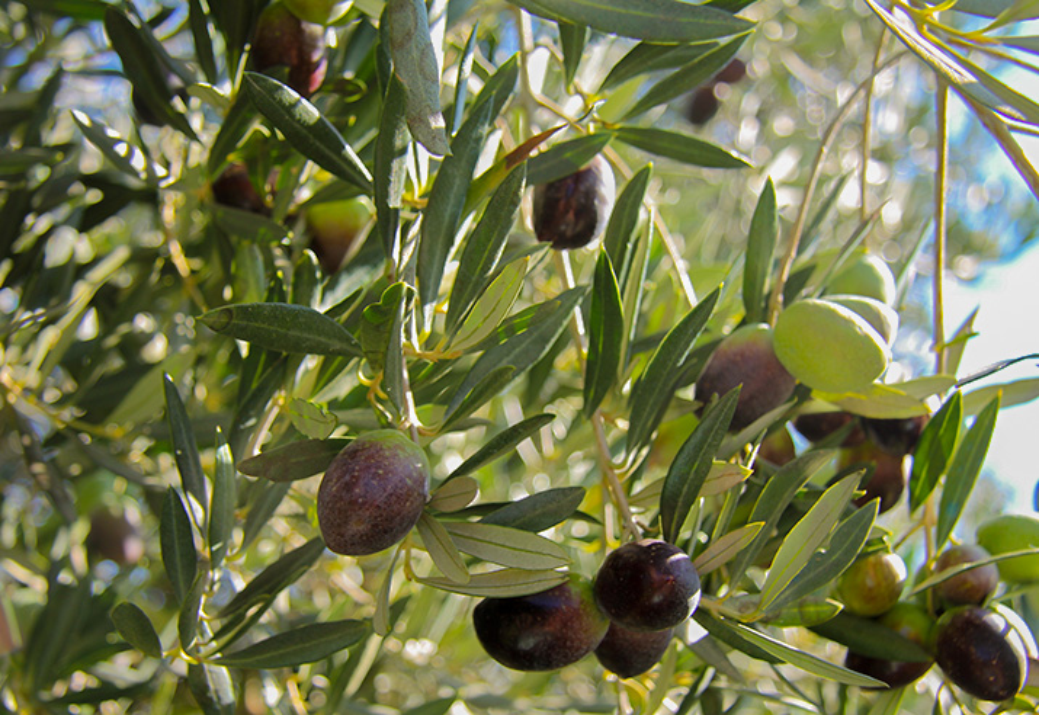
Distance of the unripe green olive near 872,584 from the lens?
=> Roughly 9.1 in from the viewpoint.
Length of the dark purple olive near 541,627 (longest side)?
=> Approximately 0.9 in.
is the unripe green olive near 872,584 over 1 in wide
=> no
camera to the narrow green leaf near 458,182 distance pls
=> 7.8 in.
